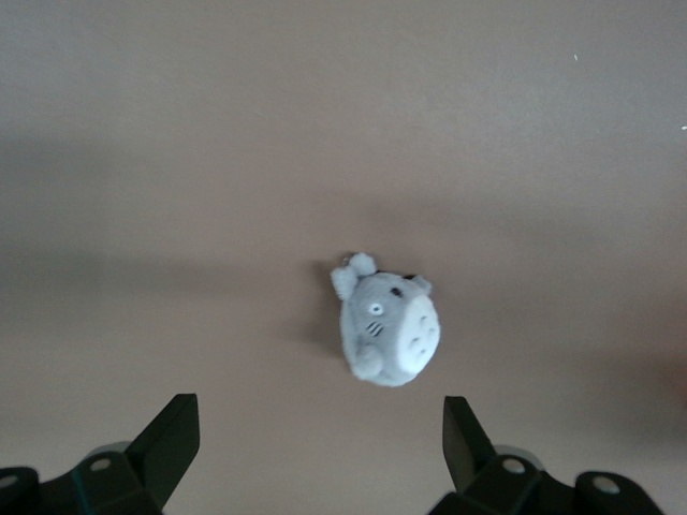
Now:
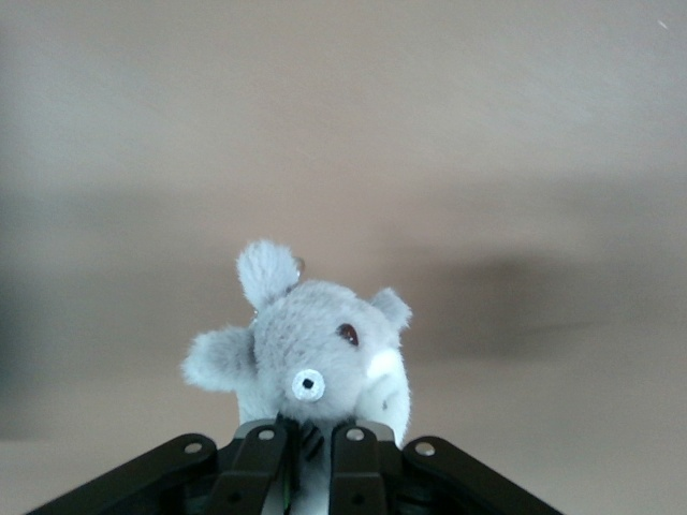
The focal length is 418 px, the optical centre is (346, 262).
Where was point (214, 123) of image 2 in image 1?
[173, 69]
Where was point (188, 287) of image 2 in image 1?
[127, 225]
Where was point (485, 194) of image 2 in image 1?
[416, 178]
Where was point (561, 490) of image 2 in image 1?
hidden
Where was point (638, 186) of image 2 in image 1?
[541, 191]
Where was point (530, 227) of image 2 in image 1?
[451, 213]
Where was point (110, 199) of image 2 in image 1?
[54, 125]
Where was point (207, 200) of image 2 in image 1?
[158, 142]
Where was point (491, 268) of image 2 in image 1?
[413, 245]
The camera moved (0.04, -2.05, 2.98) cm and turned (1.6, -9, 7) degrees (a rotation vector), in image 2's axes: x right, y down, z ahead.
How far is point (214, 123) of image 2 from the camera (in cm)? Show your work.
Same point in image 1: (173, 69)
Lens distortion: small
With the camera's turn undone = (173, 69) rotated by (-1.6, 9, -7) degrees = (227, 110)
Parallax in x = 227 - 214 = 13 px
Pixels from centre = 227 - 346 = -119 px
Depth = (focal length · move right - pixels from centre · move ahead) / parallax = (418 · 0.04 - (-119) · 2.98) / 13 = (16.72 - (-354.62)) / 13 = 371.34 / 13 = 28.6 cm
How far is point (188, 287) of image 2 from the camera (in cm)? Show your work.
Same point in image 1: (127, 225)
Lens distortion: small
With the camera's turn undone = (127, 225) rotated by (-1.6, 9, -7) degrees = (203, 260)
Parallax in y = 260 - 287 = -27 px
Pixels from centre = 260 - 262 = -2 px
Depth = (focal length · move down - pixels from centre · move ahead) / parallax = (418 · (-2.05) - (-2) · 2.98) / (-27) = (-856.9 - (-5.96)) / (-27) = -850.94 / (-27) = 31.5 cm
